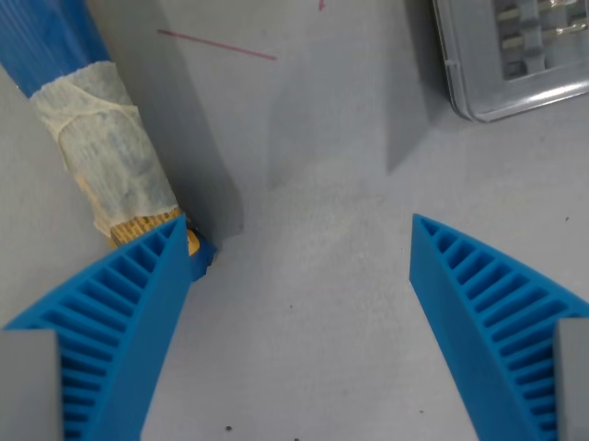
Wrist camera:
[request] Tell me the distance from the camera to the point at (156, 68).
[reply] 8.5 inches
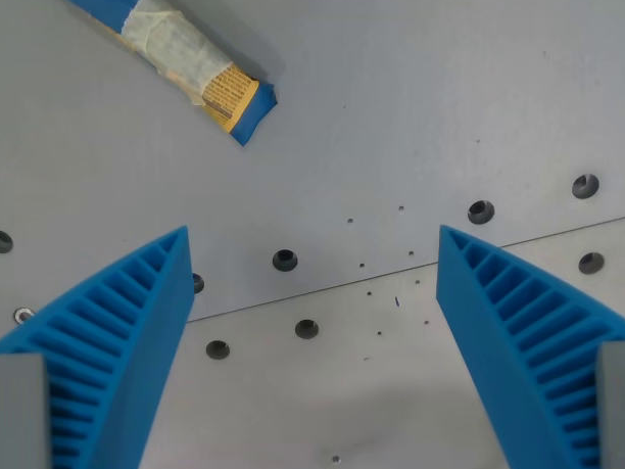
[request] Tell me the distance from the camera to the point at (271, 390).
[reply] 19.3 inches
